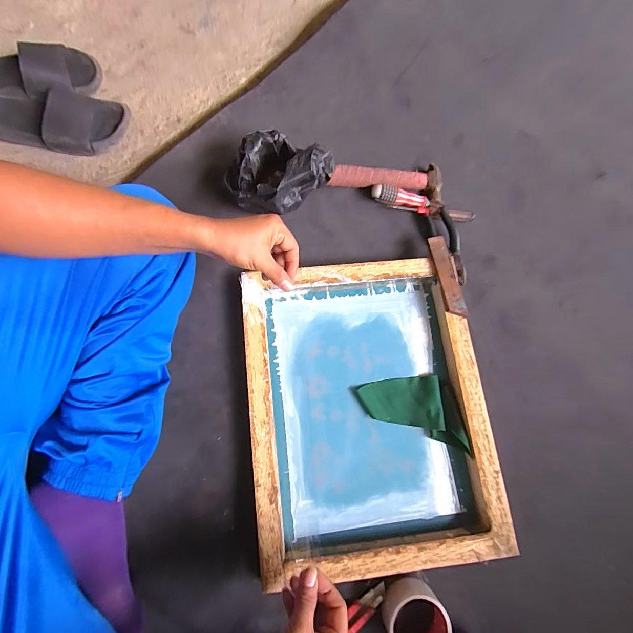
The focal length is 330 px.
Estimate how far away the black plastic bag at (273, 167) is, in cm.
59.0
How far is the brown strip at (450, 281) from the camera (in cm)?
58.8
